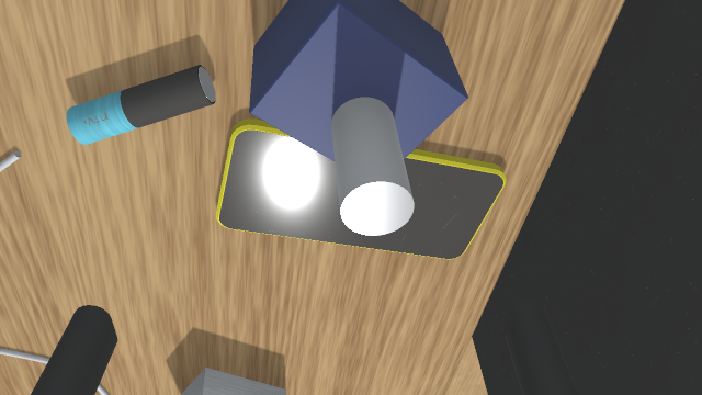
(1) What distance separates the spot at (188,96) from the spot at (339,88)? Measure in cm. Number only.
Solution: 8
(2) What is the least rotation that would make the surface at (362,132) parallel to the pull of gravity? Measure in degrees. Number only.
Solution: 0
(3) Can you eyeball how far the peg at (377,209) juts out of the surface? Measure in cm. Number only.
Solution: 5
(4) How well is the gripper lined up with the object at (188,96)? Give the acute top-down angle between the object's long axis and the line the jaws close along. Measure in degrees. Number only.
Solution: 16
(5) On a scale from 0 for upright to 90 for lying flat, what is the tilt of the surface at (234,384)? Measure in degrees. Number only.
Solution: 0
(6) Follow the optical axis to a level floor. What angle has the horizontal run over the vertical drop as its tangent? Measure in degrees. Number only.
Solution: 42
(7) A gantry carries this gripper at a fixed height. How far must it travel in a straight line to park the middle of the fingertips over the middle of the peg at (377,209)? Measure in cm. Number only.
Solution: 3
